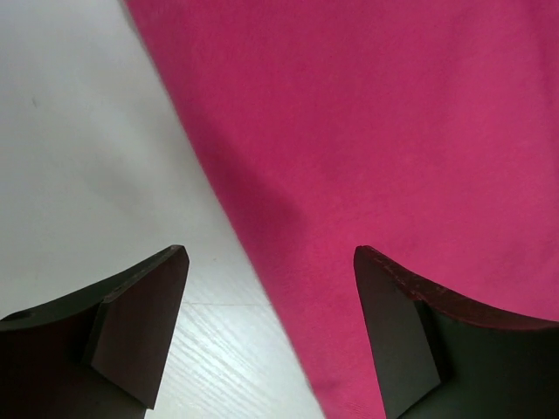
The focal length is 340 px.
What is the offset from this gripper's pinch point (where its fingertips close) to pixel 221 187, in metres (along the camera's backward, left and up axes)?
(-0.028, 0.026, 0.030)

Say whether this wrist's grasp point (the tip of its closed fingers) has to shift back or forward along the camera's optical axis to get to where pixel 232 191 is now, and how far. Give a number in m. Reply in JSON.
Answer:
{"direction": "forward", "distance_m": 0.030}

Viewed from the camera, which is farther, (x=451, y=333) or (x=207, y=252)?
(x=207, y=252)

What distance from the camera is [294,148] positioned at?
180mm

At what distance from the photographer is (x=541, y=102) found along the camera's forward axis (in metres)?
0.203

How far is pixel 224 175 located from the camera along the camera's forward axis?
176 millimetres

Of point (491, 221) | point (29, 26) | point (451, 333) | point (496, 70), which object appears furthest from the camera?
point (491, 221)

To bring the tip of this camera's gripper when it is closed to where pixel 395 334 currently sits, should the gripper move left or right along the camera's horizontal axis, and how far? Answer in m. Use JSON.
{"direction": "right", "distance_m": 0.038}

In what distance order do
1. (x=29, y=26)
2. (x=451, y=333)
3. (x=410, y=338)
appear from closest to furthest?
(x=451, y=333), (x=410, y=338), (x=29, y=26)

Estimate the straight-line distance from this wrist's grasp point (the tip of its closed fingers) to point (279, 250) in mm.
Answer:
42

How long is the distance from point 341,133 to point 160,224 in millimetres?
107

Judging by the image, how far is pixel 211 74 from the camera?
164mm

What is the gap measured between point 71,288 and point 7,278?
0.029 m

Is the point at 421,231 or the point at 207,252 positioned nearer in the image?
the point at 207,252

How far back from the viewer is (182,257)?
0.470 ft

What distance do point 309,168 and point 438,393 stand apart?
13.0 centimetres

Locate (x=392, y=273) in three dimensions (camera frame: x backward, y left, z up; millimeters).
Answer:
(-105, -34, -18)

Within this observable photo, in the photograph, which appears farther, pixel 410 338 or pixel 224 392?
pixel 224 392

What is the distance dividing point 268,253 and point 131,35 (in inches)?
4.96

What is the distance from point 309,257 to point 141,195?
0.096 meters

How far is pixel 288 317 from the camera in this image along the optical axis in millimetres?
203

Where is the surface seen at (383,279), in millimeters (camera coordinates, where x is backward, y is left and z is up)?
(-106, -32, -20)

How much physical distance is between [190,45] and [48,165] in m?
0.088

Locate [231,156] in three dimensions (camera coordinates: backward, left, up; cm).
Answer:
(-17.5, 2.6, 3.0)

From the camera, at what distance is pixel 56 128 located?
15.8 centimetres

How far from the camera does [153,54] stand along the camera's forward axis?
0.158 metres

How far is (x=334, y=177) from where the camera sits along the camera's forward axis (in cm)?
18.8
